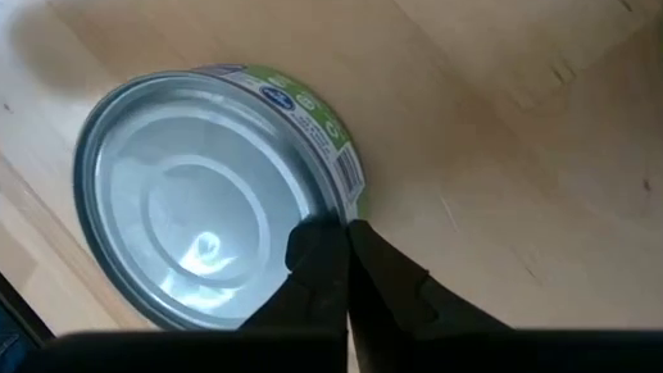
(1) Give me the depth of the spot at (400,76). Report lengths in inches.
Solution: 4.4 inches
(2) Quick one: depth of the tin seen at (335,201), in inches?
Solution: 3.9 inches
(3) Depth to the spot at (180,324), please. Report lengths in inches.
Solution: 4.8 inches
